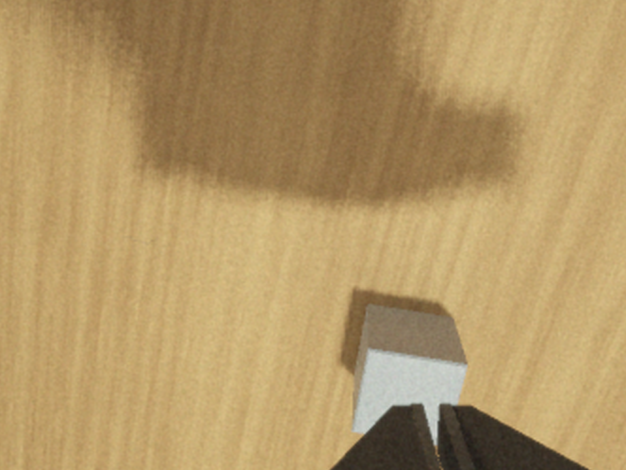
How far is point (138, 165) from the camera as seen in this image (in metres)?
0.156

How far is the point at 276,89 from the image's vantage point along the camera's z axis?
0.145m

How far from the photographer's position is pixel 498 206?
0.493 ft

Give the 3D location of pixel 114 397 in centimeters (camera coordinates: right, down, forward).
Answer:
(-6.4, 5.2, 18.4)

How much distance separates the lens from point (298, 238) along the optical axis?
0.159 metres

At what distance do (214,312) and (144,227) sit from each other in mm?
33

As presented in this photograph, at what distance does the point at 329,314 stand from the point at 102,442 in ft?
0.298

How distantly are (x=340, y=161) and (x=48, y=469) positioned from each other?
0.483ft

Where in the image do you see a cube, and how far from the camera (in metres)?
(406, 365), 0.140 metres

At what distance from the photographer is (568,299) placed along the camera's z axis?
0.517 feet

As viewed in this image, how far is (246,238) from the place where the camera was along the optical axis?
0.161 metres

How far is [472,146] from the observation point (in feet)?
0.477

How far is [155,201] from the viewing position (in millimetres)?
159

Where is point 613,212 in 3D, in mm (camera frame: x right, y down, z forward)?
(83, -6, 148)
